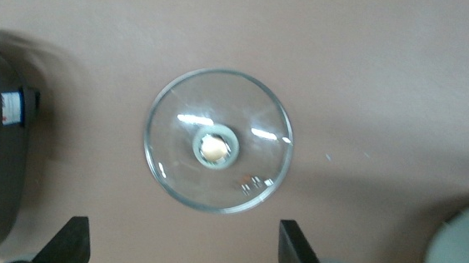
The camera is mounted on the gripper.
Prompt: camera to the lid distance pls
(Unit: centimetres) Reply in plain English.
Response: I'd say 53.8 cm.

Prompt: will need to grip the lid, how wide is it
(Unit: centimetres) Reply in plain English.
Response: About 24.6 cm across.

